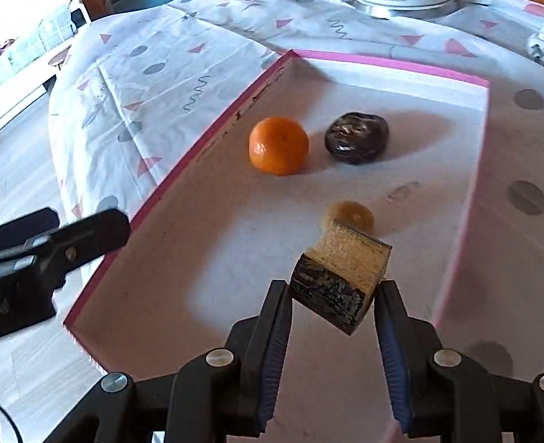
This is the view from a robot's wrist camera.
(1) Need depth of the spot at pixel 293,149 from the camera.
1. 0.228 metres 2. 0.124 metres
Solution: 1
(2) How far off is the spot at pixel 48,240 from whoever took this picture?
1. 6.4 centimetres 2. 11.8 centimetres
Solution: 2
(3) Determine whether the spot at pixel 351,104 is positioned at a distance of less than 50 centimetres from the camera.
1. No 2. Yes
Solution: 2
